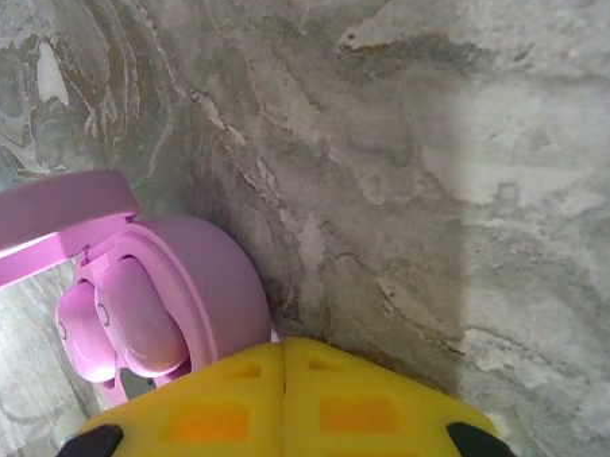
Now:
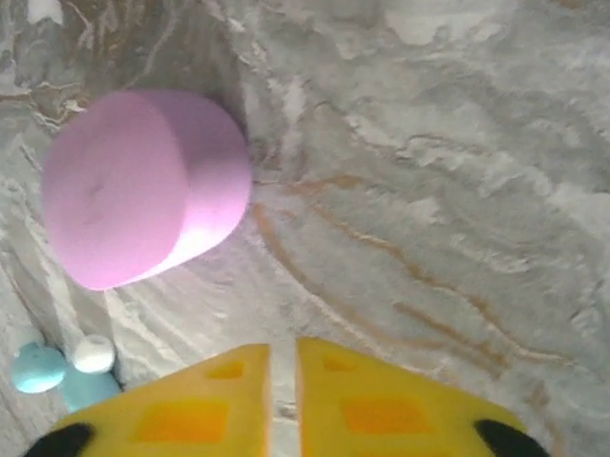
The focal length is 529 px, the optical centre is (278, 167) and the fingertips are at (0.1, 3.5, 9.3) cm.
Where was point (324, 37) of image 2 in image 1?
[342, 168]
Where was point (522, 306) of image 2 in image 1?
out of view
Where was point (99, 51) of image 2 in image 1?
[104, 142]
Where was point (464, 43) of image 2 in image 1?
[542, 213]
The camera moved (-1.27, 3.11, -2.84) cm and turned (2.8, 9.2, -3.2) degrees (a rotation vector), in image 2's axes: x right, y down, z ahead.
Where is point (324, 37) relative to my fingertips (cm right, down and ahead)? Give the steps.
Same point in image 1: (342, 168)
Lens distortion: small
Without the rotation = (342, 168) rotated by (-2.8, -9.2, 3.2) degrees = (256, 195)
Disparity in y = 195 - 37 = 158 px
Pixels from centre = 195 - 167 = 28 px
Depth = (focal length * move down - pixels from centre * move ahead) / disparity = (529 * 3.11 - 28 * (-2.84)) / 158 = (1645.19 - (-79.52)) / 158 = 1724.71 / 158 = 10.9 cm
Right of the camera = (x - centre x) * depth / focal length = (324 - 278) * 10.9 / 529 = 0.9 cm
Down from the camera = (y - centre y) * depth / focal length = (37 - 167) * 10.9 / 529 = -2.7 cm
From the fingertips = (right, down, depth) - fingertips = (0.9, -2.7, 10.9) - (0.1, 3.5, 9.3) = (0.8, -6.2, 1.6) cm
Between the fingers? no
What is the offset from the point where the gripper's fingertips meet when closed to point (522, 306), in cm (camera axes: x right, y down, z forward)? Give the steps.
Same point in image 1: out of view, so can't triangulate
Estimated depth: about 9.0 cm
Right of the camera = (x - centre x) * depth / focal length = (522 - 278) * 9.0 / 529 = 4.2 cm
Down from the camera = (y - centre y) * depth / focal length = (306 - 167) * 9.0 / 529 = 2.4 cm
From the fingertips = (right, down, depth) - fingertips = (4.2, 2.4, 9.0) - (0.1, 3.5, 9.3) = (4.1, -1.1, -0.3) cm
Between the fingers? maybe
